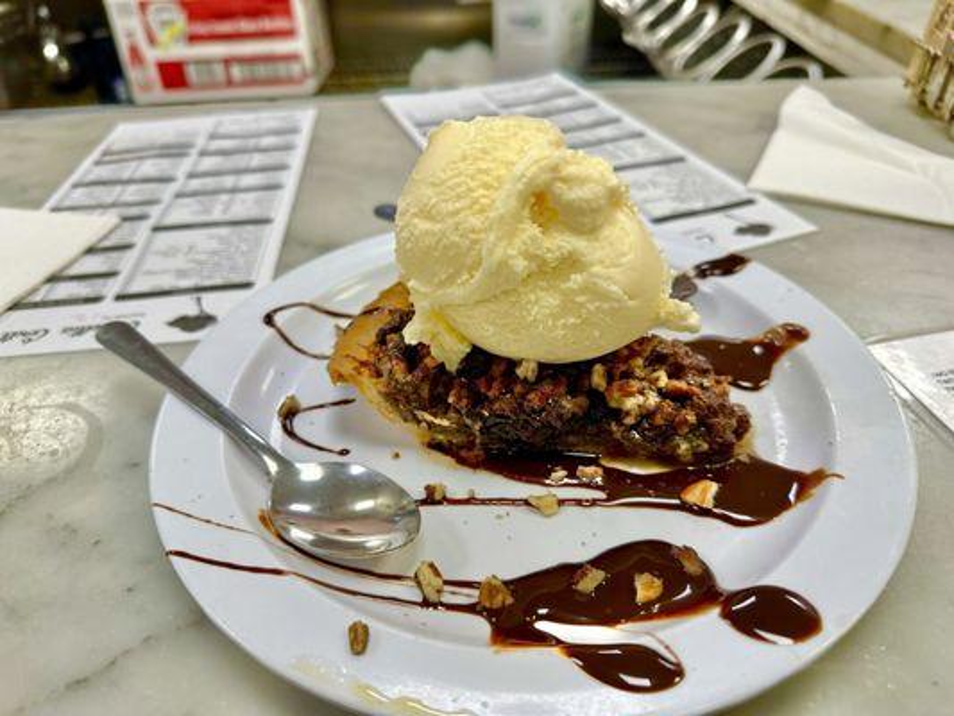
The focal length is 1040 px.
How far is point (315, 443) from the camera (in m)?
0.293
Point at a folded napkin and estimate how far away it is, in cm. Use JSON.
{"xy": [852, 163], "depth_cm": 43.2}
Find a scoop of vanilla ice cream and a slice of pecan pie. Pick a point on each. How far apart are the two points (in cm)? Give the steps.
Scoop of vanilla ice cream: at (525, 249), depth: about 27.1 cm
Slice of pecan pie: at (543, 396), depth: about 28.5 cm
Offset in the image plane: about 3.9 cm
Depth offset = 28.5 - 27.1 = 1.4 cm
Straight-line distance = sqrt(offset in the image plane^2 + depth offset^2) = sqrt(3.9^2 + 1.4^2) = 4.1 cm
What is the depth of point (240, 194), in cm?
43.9
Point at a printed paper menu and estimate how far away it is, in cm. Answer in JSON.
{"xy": [632, 156], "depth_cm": 46.1}
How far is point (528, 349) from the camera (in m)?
0.286
